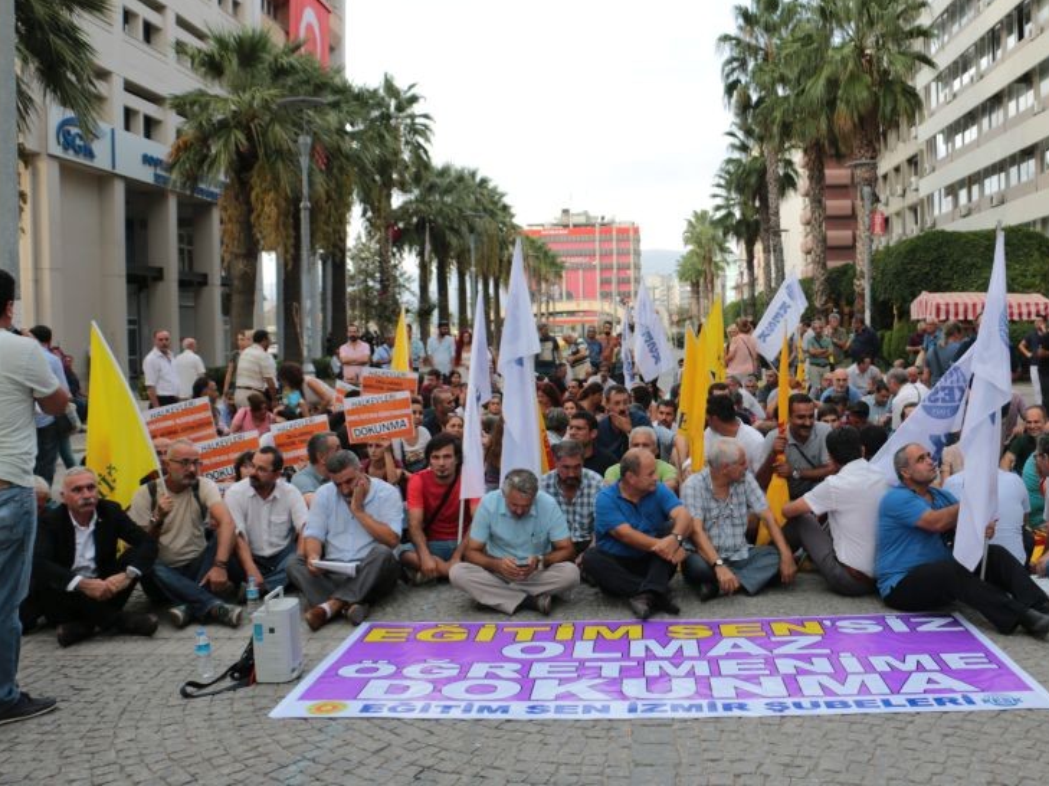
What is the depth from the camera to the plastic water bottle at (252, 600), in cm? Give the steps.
Opposite edges: (250, 577), (252, 618)
True size across the view ≈ 29.9 cm
Apparent size = √((252 − 250)² + (618 − 577)²) = 41 px
Focal length ≈ 1070 px
Depth = focal length × true size / apparent size = 1070 × 29.9 / 41 = 780.3 cm
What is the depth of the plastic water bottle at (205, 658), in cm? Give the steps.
Opposite edges: (201, 626), (206, 682)
True size across the view ≈ 35.0 cm
Apparent size = √((206 − 201)² + (682 − 626)²) = 56 px
Depth = focal length × true size / apparent size = 1070 × 35.0 / 56 = 668.8 cm
